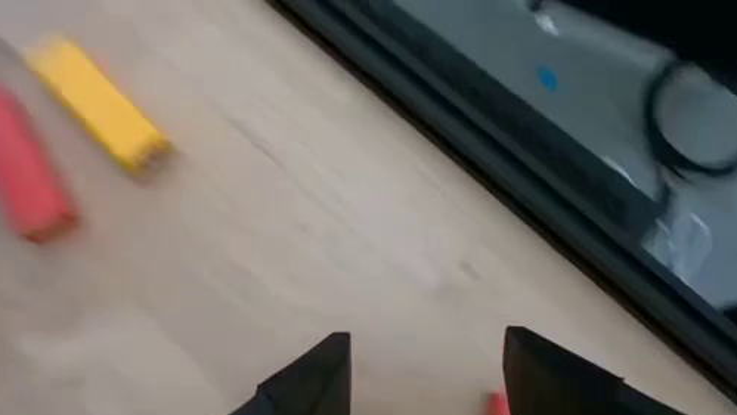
| longest side of the yellow block @ [65, 68] | 3 in. |
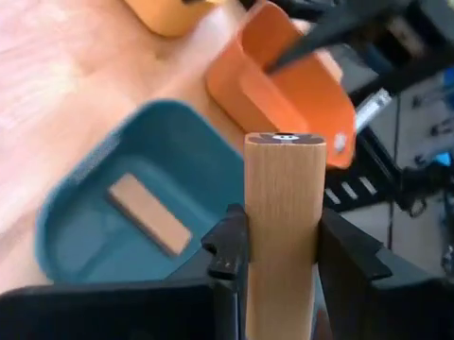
| longest side of the plain tan wooden block @ [138, 203] | 3 in. |
